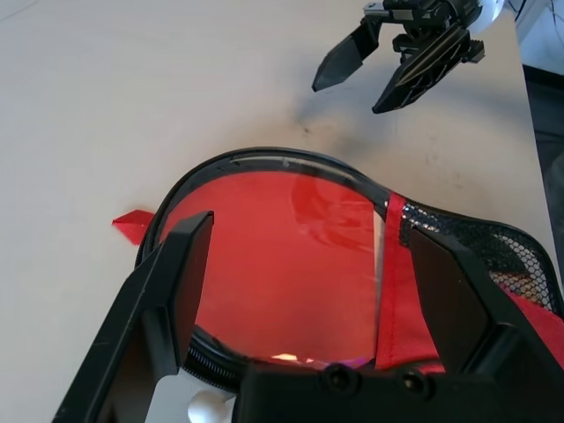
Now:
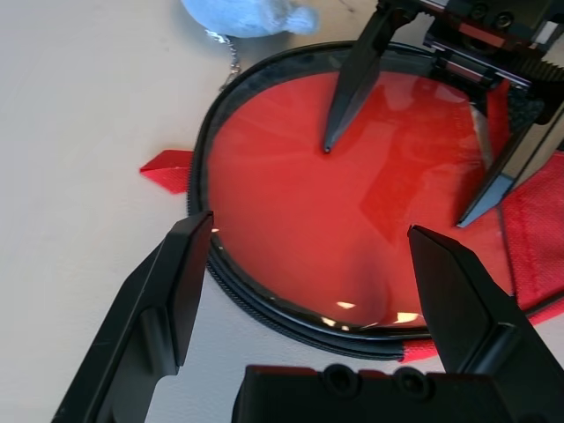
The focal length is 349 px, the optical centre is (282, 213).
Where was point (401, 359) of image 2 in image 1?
hidden
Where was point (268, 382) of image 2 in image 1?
on the gripper
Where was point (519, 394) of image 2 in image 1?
on the gripper
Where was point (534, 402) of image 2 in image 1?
on the gripper
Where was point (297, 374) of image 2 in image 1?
on the gripper
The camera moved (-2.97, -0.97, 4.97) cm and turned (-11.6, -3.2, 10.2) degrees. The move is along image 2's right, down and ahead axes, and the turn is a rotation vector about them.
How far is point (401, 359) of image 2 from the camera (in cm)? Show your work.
Same point in image 1: hidden, so can't triangulate
Estimated depth ≈ 15.5 cm
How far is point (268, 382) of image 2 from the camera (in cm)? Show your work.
Same point in image 1: it moves with the camera, so can't triangulate
Estimated depth ≈ 5.8 cm
